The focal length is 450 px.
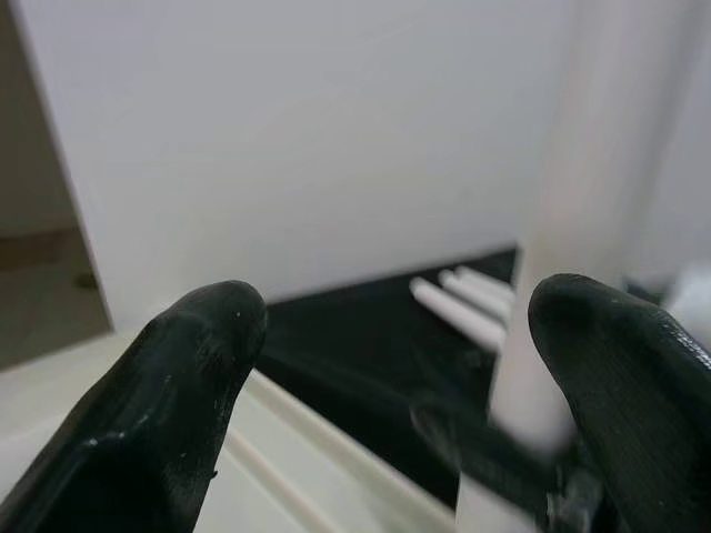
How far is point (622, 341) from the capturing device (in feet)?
0.236

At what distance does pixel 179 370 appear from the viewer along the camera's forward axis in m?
0.064

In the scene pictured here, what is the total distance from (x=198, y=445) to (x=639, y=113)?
127 mm

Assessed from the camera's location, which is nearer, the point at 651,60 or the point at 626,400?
the point at 626,400

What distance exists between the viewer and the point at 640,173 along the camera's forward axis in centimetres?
12.0

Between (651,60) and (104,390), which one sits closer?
(104,390)

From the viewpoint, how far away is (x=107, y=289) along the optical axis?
0.503m

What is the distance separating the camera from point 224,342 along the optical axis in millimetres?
78

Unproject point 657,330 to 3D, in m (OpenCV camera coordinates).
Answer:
(0.045, 0.010, 0.068)

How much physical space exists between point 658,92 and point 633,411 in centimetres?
8.7

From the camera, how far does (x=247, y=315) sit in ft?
0.294

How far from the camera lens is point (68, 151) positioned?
448 mm

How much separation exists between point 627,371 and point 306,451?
32.4 centimetres

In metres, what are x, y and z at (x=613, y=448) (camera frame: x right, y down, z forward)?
(0.041, 0.030, 0.073)

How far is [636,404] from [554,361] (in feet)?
0.079

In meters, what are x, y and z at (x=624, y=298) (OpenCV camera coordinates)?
(0.047, 0.006, 0.080)

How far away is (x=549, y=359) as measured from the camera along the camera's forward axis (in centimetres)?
9.4

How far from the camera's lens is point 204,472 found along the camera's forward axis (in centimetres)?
7.1

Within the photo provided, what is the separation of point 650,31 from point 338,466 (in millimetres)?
319
